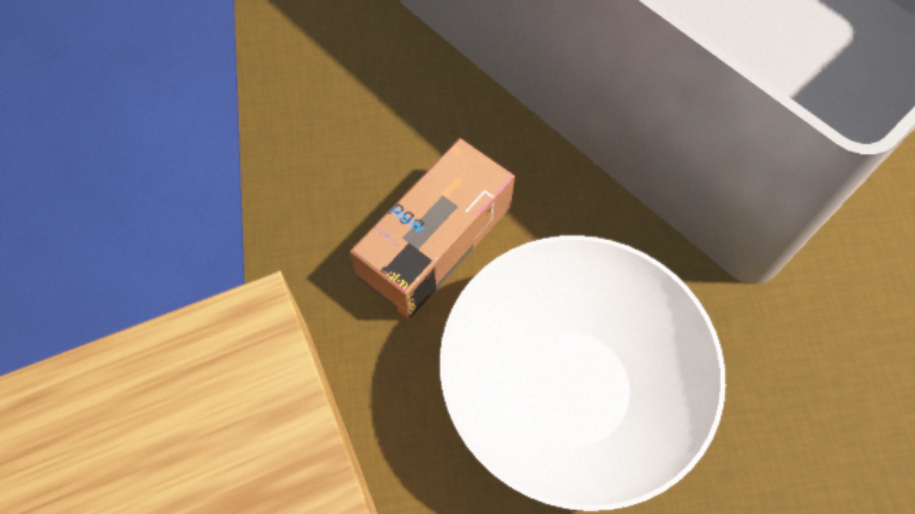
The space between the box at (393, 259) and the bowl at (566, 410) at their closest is 0.7 inches.
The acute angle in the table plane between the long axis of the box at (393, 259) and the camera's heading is 39°.
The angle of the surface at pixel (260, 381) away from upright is 90°.
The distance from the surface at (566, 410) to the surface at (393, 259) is 2.9 inches.
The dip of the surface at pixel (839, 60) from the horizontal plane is 0°.
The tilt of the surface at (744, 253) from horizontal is 90°.
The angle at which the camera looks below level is 65°.
